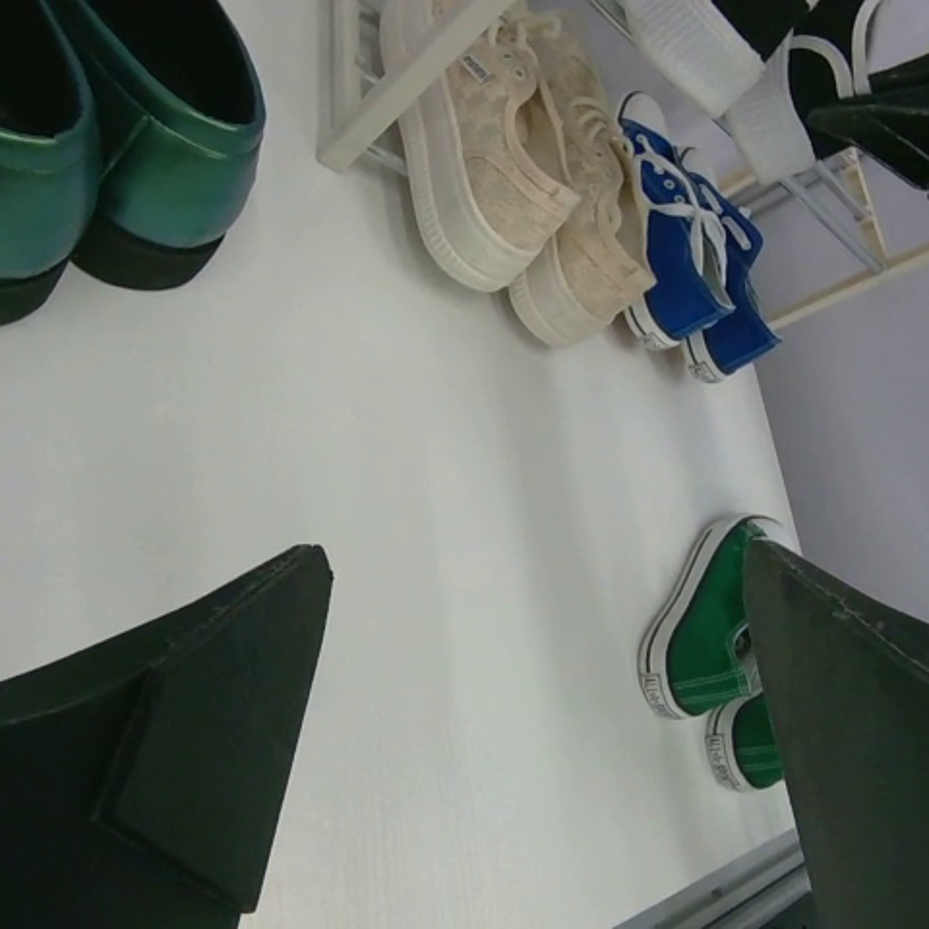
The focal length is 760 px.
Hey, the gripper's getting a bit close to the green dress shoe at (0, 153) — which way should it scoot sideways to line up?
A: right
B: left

B

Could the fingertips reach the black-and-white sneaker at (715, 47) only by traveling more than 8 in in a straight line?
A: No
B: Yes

B

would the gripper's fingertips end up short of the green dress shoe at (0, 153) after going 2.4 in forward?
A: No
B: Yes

B

